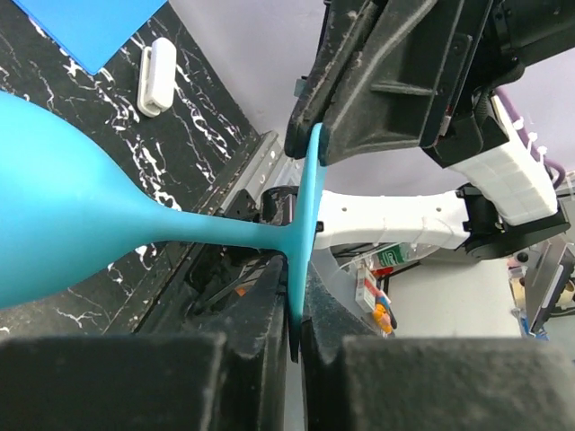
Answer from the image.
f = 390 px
Q: Is the point at (570, 22) nearer to the point the photo was taken from than the point at (377, 259)? Answer yes or no.
A: yes
Q: Quick one: depth of the point at (227, 180)? Measure in centimetres.
A: 60.9
Q: Estimate, in the real 3D scene, the distance from the point at (377, 259) to the point at (564, 105). Measure in centimetres.
A: 47.0
Q: Of the point at (413, 276) and the point at (485, 92), which sits deeper in the scene?
A: point at (413, 276)
Q: Is the separation between the point at (235, 147) and the camera under 38 centimetres? Answer yes or no.
A: no
